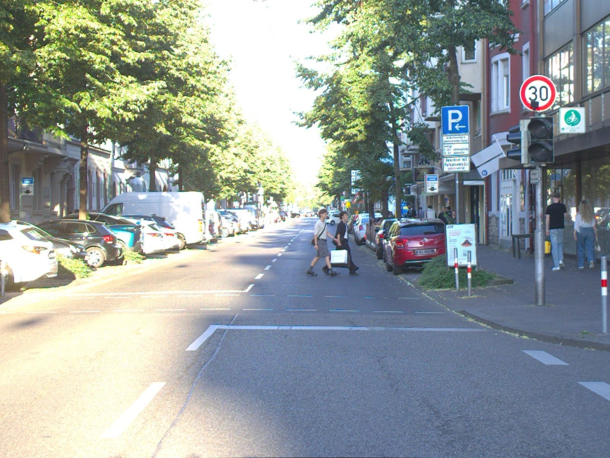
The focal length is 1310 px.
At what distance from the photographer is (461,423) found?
371 inches

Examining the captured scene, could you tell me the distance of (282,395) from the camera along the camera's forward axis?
10.9 meters

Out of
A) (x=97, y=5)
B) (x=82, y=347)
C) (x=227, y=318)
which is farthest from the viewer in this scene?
(x=97, y=5)

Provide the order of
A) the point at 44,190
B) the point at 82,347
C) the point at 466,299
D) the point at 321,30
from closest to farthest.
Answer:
the point at 82,347
the point at 466,299
the point at 321,30
the point at 44,190

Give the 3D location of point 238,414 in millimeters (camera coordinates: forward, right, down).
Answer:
(9839, -499, 1383)

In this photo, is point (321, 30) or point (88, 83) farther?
point (88, 83)

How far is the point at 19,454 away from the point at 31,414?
5.26ft

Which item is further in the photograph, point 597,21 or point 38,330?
point 597,21

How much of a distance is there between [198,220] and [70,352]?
145 feet

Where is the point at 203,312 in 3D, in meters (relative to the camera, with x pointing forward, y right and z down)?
(20.20, -1.57, 1.28)

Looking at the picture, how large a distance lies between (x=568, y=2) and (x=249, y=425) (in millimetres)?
32729

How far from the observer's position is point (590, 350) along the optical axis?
1536 cm

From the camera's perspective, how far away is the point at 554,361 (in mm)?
13717

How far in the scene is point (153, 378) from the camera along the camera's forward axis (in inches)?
470

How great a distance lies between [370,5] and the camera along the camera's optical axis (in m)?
30.7

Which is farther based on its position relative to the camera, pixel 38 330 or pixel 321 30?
pixel 321 30

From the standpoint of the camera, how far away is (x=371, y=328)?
59.0ft

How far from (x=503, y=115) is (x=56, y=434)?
41271 mm

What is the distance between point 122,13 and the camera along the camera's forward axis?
3211 centimetres

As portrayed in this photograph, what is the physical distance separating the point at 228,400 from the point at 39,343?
5670mm

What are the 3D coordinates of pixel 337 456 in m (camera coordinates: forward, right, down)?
(8.12, 0.20, 1.40)

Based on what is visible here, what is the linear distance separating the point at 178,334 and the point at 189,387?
536cm

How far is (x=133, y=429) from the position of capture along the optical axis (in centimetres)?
918
